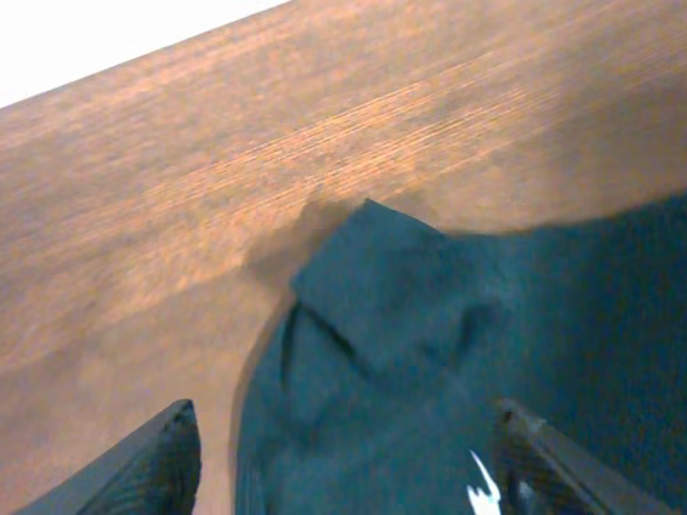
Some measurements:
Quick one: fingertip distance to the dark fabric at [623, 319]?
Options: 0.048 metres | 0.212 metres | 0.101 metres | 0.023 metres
0.212 metres
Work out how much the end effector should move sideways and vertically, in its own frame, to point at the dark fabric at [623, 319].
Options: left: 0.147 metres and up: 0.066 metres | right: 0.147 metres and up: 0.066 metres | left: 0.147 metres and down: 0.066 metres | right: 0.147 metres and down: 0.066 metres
right: 0.147 metres and down: 0.066 metres
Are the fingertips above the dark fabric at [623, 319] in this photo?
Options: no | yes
no
